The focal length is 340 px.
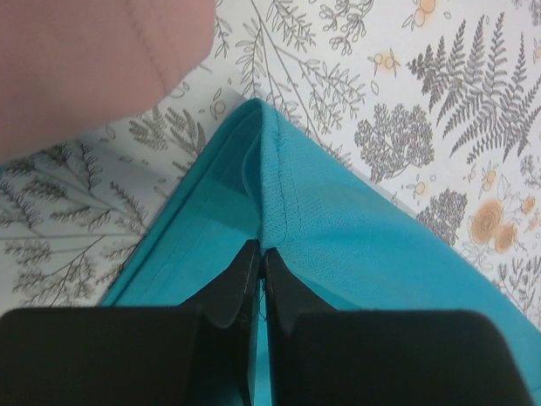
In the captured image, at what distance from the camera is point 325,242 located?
17.5 centimetres

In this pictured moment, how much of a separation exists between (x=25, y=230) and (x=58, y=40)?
0.403ft

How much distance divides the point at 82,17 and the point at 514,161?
1.105ft

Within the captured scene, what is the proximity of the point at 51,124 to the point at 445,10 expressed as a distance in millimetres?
242

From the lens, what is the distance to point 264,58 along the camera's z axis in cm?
18.0

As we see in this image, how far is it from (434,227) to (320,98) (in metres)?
0.151

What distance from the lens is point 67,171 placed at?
0.509 ft

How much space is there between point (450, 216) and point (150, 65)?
271 mm

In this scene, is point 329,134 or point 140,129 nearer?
point 140,129

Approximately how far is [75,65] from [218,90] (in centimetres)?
11.0

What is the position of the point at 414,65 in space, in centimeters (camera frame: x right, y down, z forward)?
(9.2, -8.8, 22.1)

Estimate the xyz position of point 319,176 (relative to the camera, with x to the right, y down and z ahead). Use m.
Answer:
(0.026, -0.014, 0.182)

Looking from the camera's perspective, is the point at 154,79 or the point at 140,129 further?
the point at 140,129

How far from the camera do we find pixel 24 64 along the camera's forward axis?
0.064m

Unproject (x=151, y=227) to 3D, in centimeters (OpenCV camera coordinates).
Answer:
(-6.3, 1.3, 17.9)

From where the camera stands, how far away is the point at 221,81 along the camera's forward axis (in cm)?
17.3

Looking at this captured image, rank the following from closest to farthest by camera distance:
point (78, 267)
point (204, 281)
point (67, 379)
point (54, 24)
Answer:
point (67, 379) < point (54, 24) < point (78, 267) < point (204, 281)

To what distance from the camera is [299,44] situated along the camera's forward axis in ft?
0.608

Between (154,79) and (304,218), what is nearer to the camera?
(154,79)

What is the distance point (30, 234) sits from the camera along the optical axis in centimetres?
15.6

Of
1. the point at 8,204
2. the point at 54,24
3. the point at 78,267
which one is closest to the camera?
the point at 54,24

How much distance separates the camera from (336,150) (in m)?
0.215

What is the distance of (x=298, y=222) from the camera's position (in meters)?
0.159
